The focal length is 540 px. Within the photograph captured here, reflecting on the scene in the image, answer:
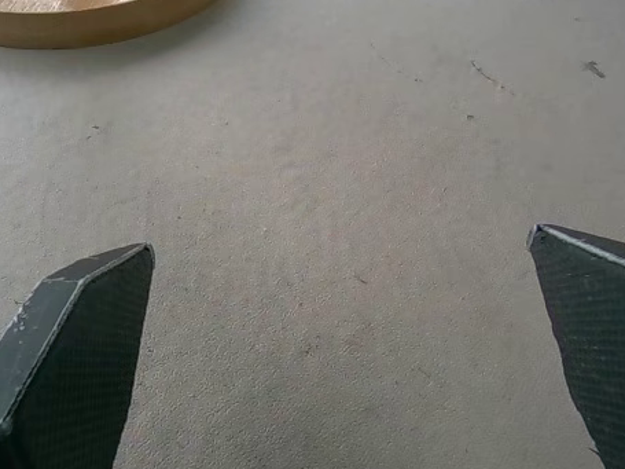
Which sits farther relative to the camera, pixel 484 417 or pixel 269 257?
pixel 269 257

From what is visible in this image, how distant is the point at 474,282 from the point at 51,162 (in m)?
0.117

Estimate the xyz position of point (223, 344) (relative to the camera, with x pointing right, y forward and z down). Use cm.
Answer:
(-2.0, 11.8, 2.4)

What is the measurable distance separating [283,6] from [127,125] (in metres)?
0.081

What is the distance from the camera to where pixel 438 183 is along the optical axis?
15.1cm

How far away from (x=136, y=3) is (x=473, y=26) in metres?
0.119

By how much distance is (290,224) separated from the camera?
13.9 cm

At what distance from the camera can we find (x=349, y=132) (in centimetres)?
16.1

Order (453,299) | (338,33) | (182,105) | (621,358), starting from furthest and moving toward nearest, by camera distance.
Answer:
1. (338,33)
2. (182,105)
3. (453,299)
4. (621,358)

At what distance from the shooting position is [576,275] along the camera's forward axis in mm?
86

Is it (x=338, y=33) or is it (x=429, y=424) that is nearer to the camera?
(x=429, y=424)

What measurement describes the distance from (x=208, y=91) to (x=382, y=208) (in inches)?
2.68

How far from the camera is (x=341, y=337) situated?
0.397 feet

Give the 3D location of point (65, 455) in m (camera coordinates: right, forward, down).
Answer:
(-0.030, 0.065, 0.027)

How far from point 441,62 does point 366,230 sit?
7.9cm

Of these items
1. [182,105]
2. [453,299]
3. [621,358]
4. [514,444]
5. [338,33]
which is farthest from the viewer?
[338,33]

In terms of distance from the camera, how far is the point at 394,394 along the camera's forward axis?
11.4cm

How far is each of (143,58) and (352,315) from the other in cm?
11.4

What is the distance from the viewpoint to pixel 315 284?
129 millimetres

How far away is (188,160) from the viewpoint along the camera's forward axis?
0.495 ft

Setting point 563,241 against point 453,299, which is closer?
point 563,241

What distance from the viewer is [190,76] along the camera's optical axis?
173 mm

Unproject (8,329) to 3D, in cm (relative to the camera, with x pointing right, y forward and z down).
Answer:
(-3.7, 6.4, 1.2)
